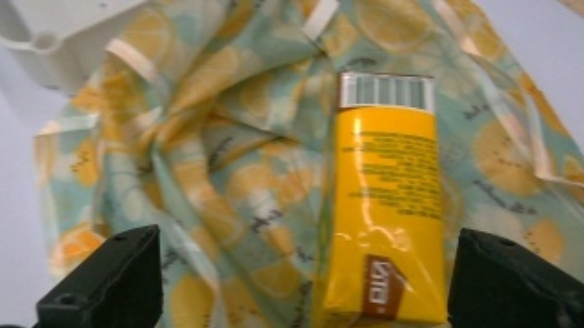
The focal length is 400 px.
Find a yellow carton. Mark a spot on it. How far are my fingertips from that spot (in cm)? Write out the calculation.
Where the fingertips would meet: at (298, 242), depth ≈ 11.2 cm
Yellow carton: at (384, 201), depth ≈ 14.5 cm
Forward = object depth - fingertip depth = 14.5 - 11.2 = 3.3 cm
Right of the fingertips ≈ 3.4 cm
Down from the fingertips ≈ -1.3 cm
Distance = sqrt(forward^2 + right^2 + down^2) = sqrt(3.3^2 + 3.4^2 + (-1.3)^2) = 4.9 cm
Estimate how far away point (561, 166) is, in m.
0.20
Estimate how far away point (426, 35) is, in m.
0.22
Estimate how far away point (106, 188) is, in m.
0.18
